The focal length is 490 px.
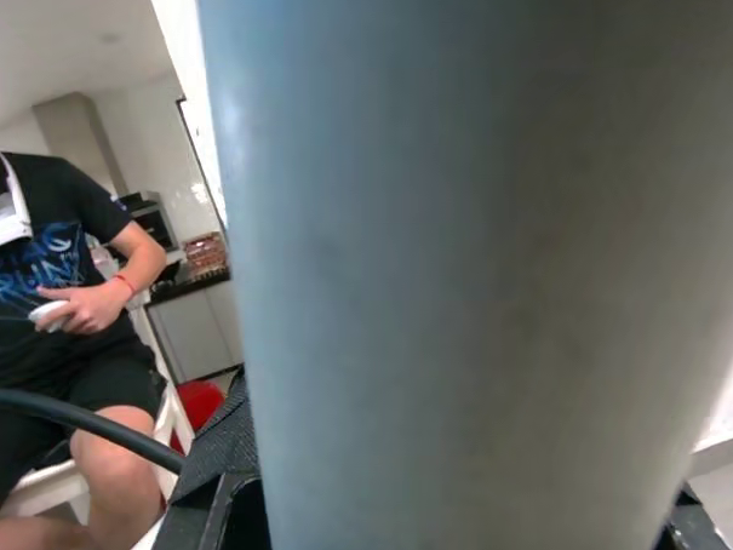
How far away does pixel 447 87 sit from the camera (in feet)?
0.127

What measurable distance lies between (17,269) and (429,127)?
1144mm

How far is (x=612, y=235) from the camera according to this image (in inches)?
1.66

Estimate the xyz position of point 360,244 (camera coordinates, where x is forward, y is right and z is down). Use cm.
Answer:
(4.5, -0.1, -0.3)

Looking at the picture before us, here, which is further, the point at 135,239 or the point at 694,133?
the point at 135,239

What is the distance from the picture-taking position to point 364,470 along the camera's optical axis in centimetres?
5.5

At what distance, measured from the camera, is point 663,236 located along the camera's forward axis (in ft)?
0.141

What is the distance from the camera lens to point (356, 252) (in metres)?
0.046

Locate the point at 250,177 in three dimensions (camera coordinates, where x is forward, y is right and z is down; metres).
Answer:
(0.049, -0.012, -0.010)

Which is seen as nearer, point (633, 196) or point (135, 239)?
point (633, 196)

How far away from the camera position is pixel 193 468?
6.7 cm

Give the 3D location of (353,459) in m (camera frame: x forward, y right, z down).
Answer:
(0.055, -0.002, 0.021)

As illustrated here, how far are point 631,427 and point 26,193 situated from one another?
1.161 m

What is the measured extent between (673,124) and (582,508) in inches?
1.64

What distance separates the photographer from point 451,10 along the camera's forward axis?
3.8 centimetres

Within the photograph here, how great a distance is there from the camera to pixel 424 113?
4.0 centimetres

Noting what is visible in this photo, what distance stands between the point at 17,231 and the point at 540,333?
1.132 metres

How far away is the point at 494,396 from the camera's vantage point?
49 millimetres

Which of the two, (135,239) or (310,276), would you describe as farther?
(135,239)

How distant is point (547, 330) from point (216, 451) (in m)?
0.049

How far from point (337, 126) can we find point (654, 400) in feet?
0.136
